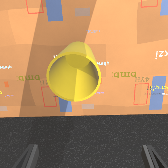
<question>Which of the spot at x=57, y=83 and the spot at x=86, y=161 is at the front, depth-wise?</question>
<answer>The spot at x=57, y=83</answer>
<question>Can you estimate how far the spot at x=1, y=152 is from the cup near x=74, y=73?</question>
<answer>About 51.8 cm</answer>
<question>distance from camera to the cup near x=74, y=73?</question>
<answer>About 29.5 cm</answer>
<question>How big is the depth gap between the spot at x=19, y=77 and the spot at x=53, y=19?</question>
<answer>About 4.5 cm</answer>
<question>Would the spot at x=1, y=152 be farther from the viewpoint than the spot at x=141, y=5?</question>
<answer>Yes</answer>
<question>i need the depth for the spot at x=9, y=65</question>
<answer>About 31.6 cm</answer>
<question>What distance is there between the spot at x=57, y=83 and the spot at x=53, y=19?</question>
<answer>About 10.0 cm</answer>
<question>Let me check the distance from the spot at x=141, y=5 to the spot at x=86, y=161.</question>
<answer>About 49.5 cm</answer>
